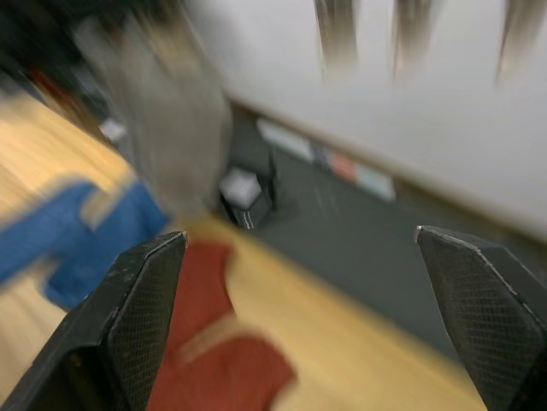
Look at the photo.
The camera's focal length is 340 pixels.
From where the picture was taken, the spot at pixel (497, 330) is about 0.067 metres away.
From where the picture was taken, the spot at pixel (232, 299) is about 0.269 metres away.
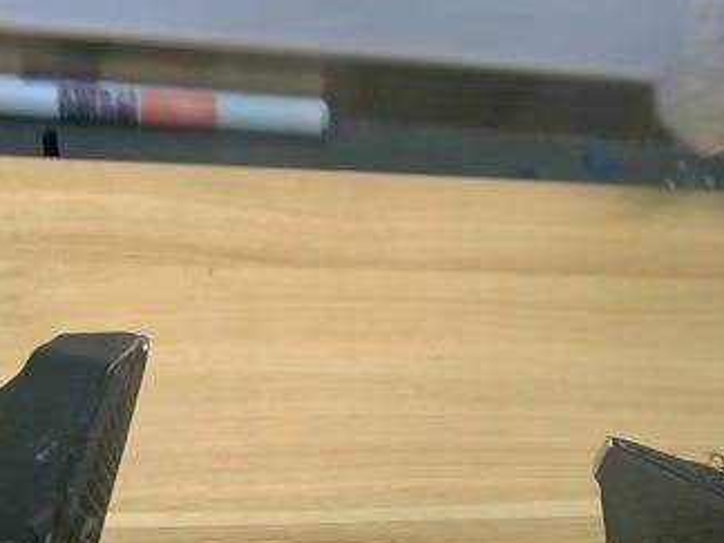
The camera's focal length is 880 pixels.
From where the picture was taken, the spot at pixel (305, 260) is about 0.241 metres away.
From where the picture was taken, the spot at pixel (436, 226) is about 0.252 metres away.
